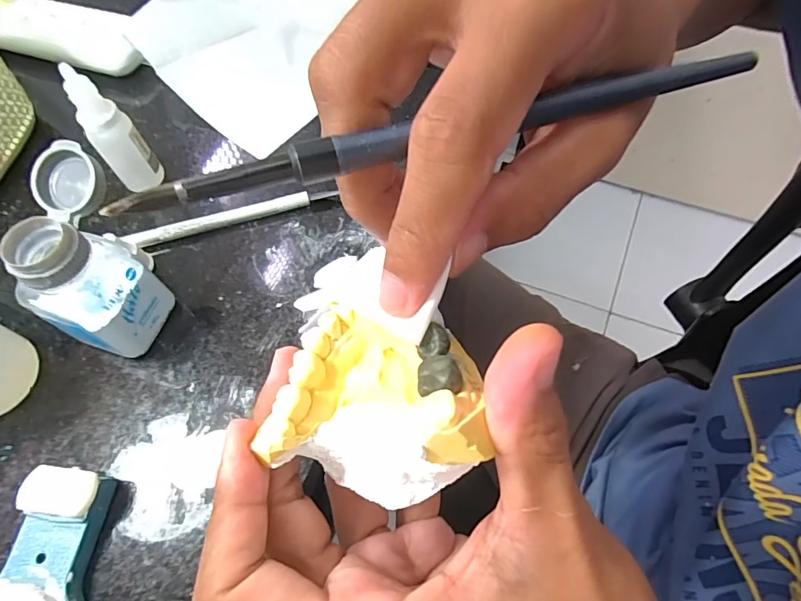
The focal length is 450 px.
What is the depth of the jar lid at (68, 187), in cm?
19.6
